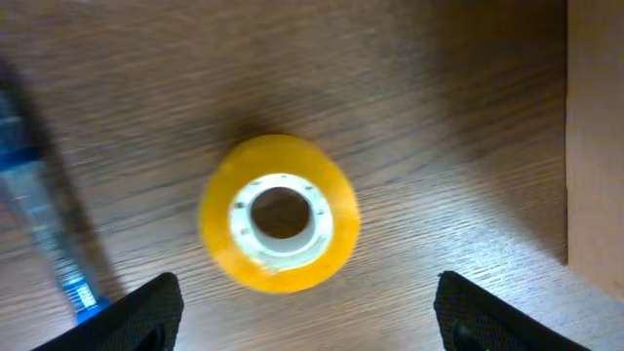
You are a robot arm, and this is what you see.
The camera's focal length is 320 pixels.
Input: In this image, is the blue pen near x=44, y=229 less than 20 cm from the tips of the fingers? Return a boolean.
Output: true
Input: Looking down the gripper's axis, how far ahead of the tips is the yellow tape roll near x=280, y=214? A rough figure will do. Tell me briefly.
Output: 4 cm in the pointing direction.
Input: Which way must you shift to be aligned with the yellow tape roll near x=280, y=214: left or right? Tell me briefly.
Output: Easy: left.
